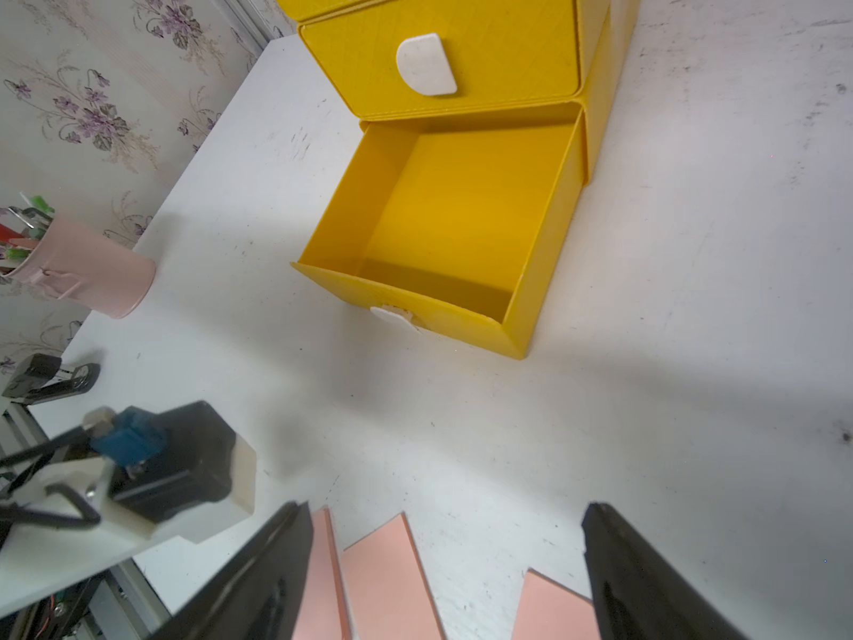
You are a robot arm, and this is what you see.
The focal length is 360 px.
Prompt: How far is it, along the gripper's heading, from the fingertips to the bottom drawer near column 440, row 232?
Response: approximately 25.5 centimetres

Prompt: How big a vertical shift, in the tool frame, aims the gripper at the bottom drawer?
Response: 0.9 centimetres up

